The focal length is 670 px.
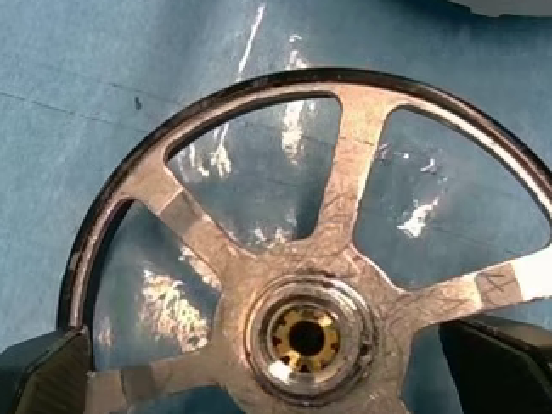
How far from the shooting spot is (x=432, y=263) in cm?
13.1

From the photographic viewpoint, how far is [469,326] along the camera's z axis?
0.096 metres

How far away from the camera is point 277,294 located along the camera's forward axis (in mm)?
100

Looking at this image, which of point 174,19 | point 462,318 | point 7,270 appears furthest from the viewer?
point 174,19

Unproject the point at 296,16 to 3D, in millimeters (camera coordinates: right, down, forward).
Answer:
(4, -41, 147)

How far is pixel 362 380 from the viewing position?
97 mm

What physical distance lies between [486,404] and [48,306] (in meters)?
0.078

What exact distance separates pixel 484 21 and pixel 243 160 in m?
0.061

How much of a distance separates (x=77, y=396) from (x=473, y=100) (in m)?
0.099

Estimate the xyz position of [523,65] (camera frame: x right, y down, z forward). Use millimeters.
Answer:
(52, -30, 148)

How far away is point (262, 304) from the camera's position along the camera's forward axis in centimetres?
9.9

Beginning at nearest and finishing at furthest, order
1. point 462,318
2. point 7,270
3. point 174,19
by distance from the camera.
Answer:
point 462,318 → point 7,270 → point 174,19

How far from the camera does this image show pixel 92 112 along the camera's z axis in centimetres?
13.5

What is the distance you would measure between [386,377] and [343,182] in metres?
0.030

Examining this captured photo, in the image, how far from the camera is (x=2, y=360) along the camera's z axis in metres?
0.082

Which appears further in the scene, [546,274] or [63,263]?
[63,263]

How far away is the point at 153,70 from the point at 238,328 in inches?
2.57

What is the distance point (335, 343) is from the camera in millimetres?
98

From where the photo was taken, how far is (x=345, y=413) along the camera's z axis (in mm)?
96

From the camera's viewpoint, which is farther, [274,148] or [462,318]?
[274,148]

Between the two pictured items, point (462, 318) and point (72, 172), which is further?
point (72, 172)

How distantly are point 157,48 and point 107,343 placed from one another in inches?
2.48

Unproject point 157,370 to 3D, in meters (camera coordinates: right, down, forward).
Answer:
(-0.018, 0.026, 0.100)
